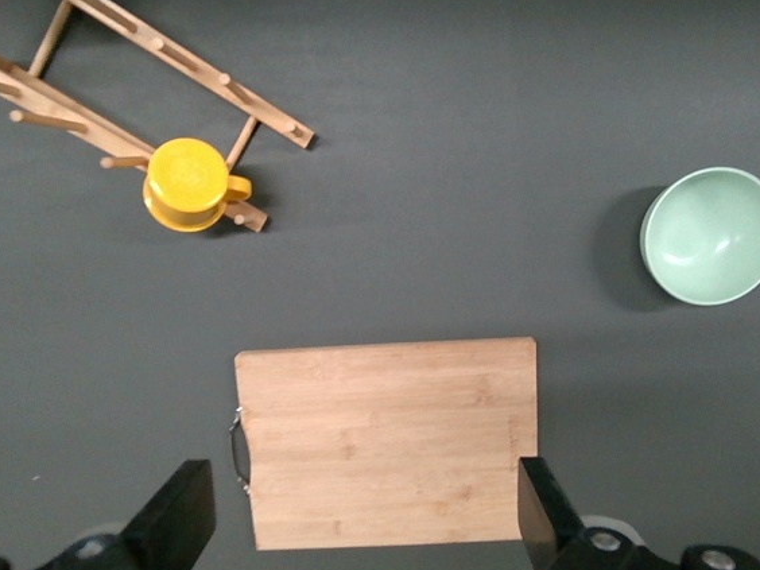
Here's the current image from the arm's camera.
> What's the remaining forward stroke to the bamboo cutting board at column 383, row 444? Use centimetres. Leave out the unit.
41.4
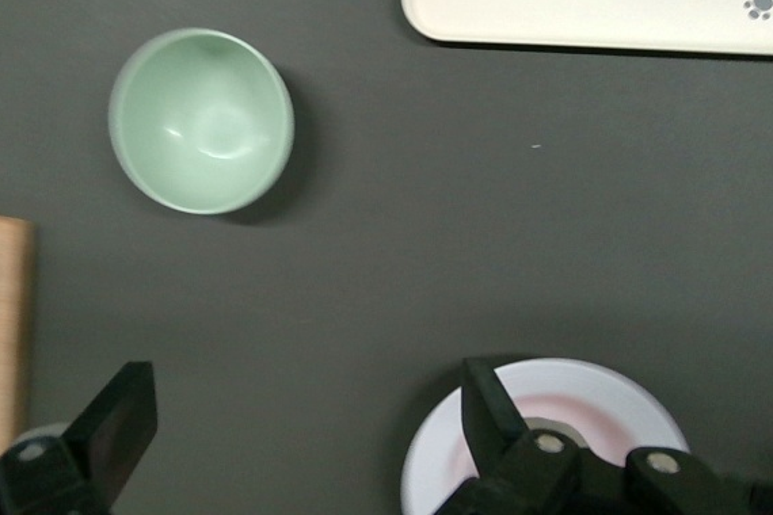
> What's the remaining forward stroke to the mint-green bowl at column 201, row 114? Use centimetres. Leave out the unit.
28.0
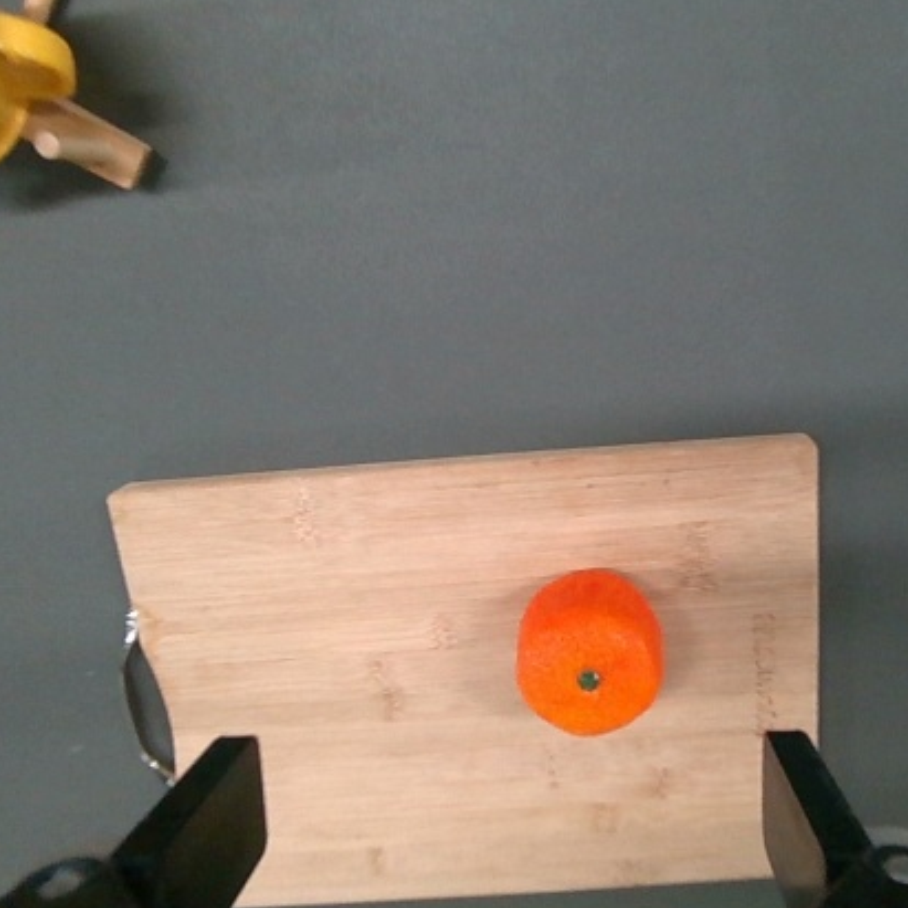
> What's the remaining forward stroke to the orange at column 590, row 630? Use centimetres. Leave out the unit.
19.2
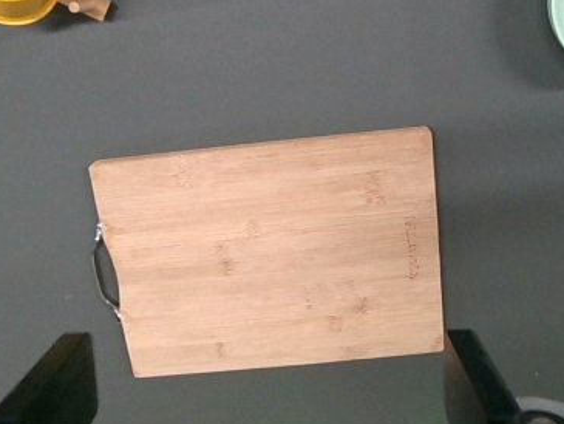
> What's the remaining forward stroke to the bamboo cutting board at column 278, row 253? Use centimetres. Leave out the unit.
42.7
